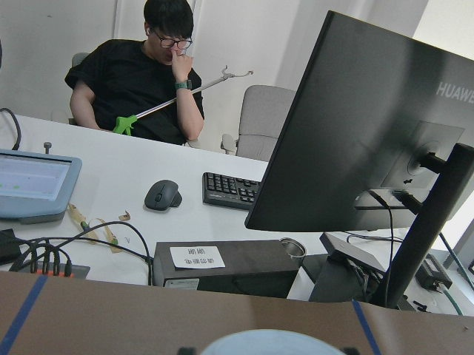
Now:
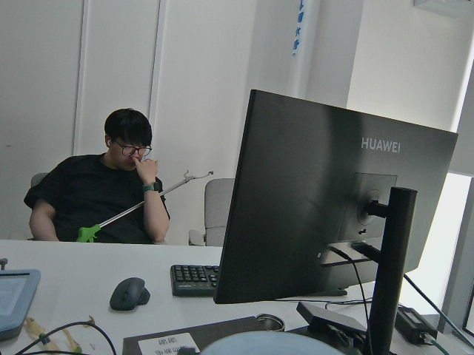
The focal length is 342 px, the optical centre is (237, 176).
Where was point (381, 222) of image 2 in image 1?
[430, 175]
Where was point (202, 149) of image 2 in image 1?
[247, 48]
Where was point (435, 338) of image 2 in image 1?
[448, 288]
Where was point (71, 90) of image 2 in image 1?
out of view
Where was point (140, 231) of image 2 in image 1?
[174, 127]
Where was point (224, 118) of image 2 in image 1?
[275, 15]
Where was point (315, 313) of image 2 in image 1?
[337, 246]
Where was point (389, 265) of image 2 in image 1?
[428, 219]
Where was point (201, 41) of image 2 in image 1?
out of view
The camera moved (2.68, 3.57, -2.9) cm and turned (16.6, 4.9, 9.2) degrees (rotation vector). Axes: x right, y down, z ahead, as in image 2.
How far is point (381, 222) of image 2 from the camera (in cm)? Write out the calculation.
In image 1: (430, 175)
Lens distortion: small
Corrected for the turn = (430, 175) rotated by (-16.6, -4.9, -9.2) degrees = (403, 245)
Disparity in y = 245 - 222 = 23 px
Pixels from centre = 245 - 176 = 69 px
Depth = (focal length * move down - pixels from centre * move ahead) / disparity = (342 * 3.57 - 69 * (-2.9)) / 23 = (1220.94 - (-200.1)) / 23 = 1421.04 / 23 = 61.8 cm
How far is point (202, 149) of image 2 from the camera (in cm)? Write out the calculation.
In image 1: (247, 48)
Lens distortion: small
Corrected for the turn = (247, 48) rotated by (-16.6, -4.9, -9.2) degrees = (206, 154)
Disparity in y = 154 - 149 = 5 px, too small to triangulate
Depth by eye ≈ 230.5 cm
